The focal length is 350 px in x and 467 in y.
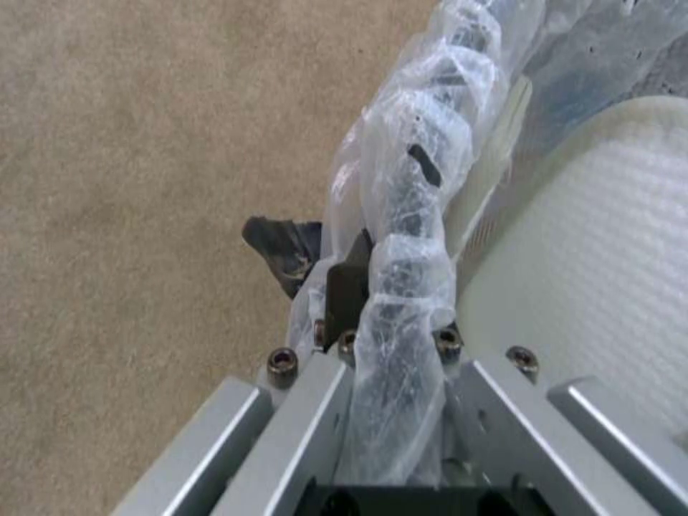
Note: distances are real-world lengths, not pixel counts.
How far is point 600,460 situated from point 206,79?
0.51 metres

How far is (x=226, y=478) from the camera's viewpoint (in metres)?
0.07

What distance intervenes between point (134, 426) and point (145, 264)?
12.4 cm

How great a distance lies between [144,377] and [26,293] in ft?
0.42

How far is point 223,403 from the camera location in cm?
8.0

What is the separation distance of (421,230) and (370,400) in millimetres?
42

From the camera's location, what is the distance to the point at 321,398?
0.270ft

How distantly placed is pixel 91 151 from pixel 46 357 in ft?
0.58

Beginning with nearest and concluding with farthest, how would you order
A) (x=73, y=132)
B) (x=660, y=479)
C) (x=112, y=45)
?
(x=660, y=479) < (x=73, y=132) < (x=112, y=45)

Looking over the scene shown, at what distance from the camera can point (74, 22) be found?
0.44 m

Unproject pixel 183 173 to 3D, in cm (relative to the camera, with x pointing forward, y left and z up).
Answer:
(41.4, 19.1, 7.8)

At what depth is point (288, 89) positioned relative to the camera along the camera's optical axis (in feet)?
1.63

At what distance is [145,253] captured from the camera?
37.5 centimetres

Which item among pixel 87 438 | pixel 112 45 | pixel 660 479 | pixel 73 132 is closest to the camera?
pixel 660 479

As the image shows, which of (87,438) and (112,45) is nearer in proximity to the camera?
(87,438)

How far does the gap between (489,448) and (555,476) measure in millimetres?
20

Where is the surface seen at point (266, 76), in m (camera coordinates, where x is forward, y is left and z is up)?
(0.493, 0.109, 0.196)

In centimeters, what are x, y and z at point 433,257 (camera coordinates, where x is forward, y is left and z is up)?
(10.7, -2.8, 0.1)

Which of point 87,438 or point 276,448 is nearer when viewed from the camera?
point 276,448

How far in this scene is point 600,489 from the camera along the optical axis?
0.201ft

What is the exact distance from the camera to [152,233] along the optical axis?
15.09 inches

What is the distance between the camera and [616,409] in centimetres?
7.6

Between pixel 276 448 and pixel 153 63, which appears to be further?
pixel 153 63
